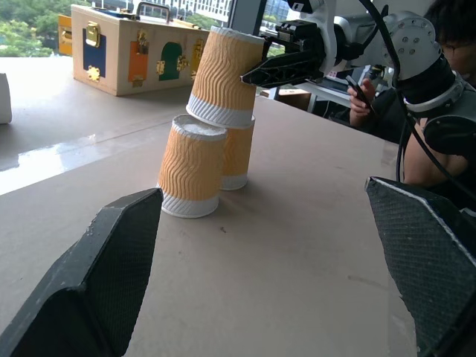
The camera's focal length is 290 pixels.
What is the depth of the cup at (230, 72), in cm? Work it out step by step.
True size ≈ 9.3 cm
Edges: (215, 125), (243, 33)
Size in pixels = sqrt((243 - 215)^2 + (125 - 33)^2) = 96 px
Depth = focal length * true size / size in pixels = 290 * 9.3 / 96 = 28.1 cm
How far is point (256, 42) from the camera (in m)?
0.287
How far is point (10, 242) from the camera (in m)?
0.222
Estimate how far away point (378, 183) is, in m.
0.094
